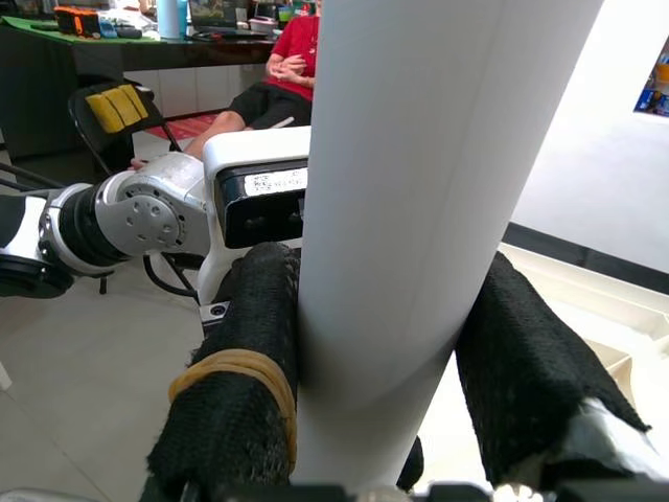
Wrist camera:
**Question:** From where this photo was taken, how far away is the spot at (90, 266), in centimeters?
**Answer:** roughly 31.0cm

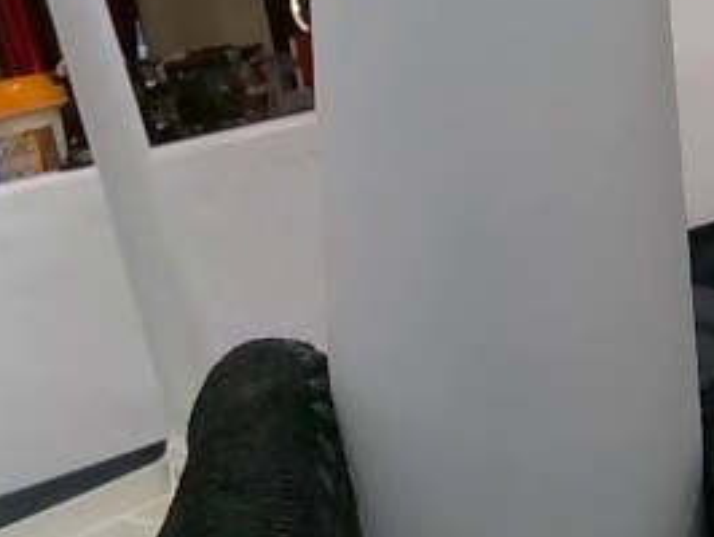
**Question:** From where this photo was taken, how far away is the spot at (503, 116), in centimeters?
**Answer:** roughly 7.7cm

